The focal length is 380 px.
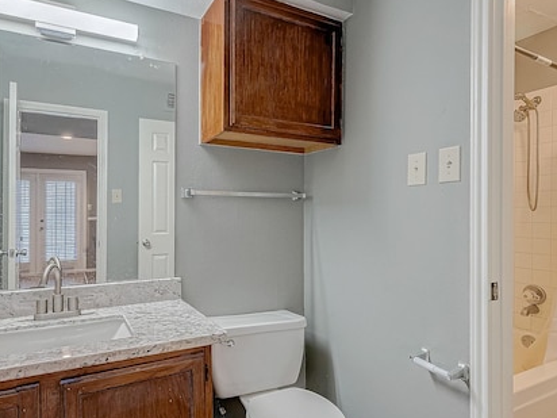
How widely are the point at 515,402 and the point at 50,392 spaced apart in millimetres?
1919

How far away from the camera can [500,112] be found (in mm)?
1276

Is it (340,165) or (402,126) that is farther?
(340,165)

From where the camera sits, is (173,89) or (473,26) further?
(173,89)

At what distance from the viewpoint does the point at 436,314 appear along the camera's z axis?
1422mm

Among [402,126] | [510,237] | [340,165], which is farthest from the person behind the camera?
[340,165]

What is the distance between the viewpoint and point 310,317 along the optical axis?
2084 mm

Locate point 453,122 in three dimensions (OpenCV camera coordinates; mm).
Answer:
(604, -298, 1381)

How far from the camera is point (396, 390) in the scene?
157cm

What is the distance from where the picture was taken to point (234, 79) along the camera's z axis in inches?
63.6

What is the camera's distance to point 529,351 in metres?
2.39

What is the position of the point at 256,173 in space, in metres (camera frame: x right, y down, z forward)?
(-0.12, -0.18, 2.00)

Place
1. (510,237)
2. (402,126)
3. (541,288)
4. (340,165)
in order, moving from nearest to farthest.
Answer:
(510,237), (402,126), (340,165), (541,288)

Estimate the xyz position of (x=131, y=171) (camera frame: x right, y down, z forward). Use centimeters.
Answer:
(-67, -17, 169)

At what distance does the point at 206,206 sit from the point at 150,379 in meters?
0.91

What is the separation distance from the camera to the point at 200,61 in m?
1.85

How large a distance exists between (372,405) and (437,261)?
746mm

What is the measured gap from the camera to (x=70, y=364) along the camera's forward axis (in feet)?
3.30

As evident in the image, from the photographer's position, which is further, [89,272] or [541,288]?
[541,288]

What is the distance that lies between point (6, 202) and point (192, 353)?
3.18ft

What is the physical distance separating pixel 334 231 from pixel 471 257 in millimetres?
732

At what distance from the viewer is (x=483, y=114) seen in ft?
4.16

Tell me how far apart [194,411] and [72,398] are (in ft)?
1.26
